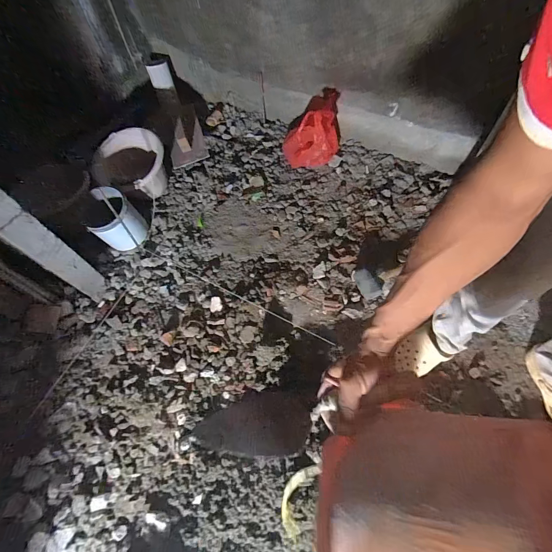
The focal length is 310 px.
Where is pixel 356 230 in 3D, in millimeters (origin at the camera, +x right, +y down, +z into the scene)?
(281, -158, 1072)

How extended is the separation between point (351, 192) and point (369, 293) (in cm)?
42.4

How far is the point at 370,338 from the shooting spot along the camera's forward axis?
40.5cm

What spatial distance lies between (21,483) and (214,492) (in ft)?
1.557

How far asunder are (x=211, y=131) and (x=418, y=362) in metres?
1.142

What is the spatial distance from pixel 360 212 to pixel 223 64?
74.0 centimetres

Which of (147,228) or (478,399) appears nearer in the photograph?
(478,399)

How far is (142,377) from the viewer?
0.855 m

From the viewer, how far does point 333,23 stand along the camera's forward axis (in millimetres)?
927

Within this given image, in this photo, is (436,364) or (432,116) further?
(432,116)

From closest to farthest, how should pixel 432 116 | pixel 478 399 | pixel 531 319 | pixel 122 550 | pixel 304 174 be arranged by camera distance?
pixel 122 550
pixel 478 399
pixel 531 319
pixel 432 116
pixel 304 174

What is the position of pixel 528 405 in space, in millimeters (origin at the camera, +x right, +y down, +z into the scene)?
(656, 336, 800)

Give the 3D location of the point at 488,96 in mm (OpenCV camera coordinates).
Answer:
(629, -530, 912)

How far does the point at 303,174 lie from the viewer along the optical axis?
118.1 cm

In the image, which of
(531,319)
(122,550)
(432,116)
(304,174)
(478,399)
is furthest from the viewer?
(304,174)

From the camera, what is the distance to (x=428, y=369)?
83.0 cm

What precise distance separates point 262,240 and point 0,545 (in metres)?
0.989

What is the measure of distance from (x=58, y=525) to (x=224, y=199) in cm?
100.0

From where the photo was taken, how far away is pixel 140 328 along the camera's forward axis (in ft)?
3.024

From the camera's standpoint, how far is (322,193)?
3.769 ft

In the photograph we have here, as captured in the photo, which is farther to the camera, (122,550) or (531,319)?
(531,319)

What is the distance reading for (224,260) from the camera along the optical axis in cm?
103.8

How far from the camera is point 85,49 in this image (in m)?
1.082
